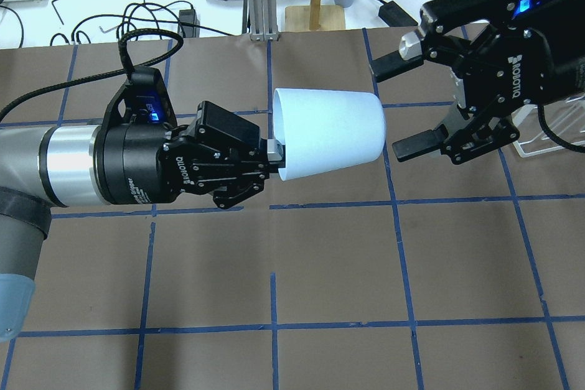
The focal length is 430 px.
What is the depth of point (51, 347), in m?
0.795
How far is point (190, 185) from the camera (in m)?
0.418
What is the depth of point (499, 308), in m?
0.776
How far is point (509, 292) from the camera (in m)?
0.791
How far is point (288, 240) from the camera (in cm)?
85.4
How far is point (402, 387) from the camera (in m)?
0.734
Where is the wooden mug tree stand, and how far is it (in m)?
(316, 16), 1.146 m
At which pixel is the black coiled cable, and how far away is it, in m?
(136, 12), 1.220 m
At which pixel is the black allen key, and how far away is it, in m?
(55, 8), 1.281 m
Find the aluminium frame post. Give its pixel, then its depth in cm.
(263, 4), 97.3 cm
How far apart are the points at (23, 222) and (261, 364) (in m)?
0.509
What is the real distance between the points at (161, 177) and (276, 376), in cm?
49.8
